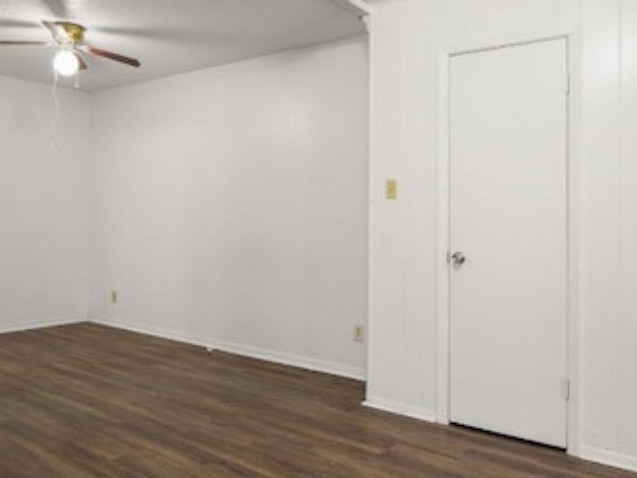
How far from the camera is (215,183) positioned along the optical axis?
529 centimetres

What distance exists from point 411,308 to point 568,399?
3.19 ft

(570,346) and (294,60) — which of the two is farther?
(294,60)

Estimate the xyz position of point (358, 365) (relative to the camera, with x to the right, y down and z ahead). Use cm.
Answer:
(29, 97, 444)

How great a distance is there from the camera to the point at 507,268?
10.7 feet

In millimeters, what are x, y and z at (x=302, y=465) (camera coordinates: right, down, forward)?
(-86, 1098, 2809)

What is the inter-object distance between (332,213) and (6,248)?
3479mm

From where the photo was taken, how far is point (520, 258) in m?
3.21

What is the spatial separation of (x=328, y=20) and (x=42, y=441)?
10.6 ft

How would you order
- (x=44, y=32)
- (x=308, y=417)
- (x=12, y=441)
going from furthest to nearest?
(x=44, y=32)
(x=308, y=417)
(x=12, y=441)

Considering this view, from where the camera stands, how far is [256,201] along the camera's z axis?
502cm

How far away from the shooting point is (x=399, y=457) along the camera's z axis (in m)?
2.95

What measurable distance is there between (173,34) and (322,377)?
2.92 m

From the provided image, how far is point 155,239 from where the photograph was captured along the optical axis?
580 centimetres

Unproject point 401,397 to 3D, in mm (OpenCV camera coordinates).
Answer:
(512, 988, 3631)

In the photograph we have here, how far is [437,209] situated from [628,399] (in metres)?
1.37

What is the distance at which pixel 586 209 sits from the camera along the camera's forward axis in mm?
3012

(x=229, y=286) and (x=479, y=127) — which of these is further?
(x=229, y=286)

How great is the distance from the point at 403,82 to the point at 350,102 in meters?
0.90

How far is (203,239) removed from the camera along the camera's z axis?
5423 mm

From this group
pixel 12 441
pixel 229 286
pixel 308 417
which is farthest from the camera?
pixel 229 286

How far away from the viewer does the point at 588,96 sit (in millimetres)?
2989

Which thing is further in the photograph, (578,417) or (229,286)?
(229,286)
